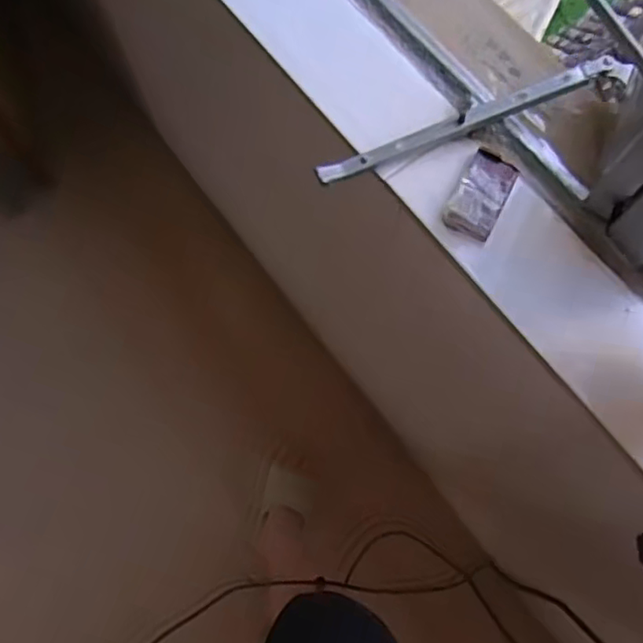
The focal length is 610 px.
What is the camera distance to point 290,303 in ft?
4.771

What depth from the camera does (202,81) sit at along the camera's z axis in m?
1.146

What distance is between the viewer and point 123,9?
1058mm

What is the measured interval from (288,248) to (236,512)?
1.885ft

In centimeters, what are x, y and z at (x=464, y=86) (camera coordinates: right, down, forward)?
(13.3, -21.9, 56.4)

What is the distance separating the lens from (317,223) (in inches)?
50.75

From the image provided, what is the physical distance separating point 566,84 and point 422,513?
2.682 feet

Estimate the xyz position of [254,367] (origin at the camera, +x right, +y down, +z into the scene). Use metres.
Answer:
(-0.165, 0.113, 1.489)

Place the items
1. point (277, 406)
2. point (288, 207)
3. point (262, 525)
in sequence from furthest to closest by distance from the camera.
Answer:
point (277, 406) > point (288, 207) > point (262, 525)

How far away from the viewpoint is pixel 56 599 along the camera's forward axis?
1239mm

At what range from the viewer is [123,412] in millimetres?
1340

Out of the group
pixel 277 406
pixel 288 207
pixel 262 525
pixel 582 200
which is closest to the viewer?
pixel 582 200

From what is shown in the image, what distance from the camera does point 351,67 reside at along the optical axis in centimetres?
59.4

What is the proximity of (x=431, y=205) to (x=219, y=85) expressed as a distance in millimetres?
758

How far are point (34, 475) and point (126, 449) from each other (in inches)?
7.87

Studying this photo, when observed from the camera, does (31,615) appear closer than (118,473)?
Yes

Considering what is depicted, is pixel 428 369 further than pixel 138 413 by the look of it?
No

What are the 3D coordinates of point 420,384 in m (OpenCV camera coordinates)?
(0.196, 0.126, 1.208)

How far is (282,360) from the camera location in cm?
148.7

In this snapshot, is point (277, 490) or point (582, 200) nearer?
point (582, 200)

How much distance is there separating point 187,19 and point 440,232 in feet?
2.489

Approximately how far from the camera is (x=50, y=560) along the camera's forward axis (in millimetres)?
1244

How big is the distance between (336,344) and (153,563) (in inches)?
25.45
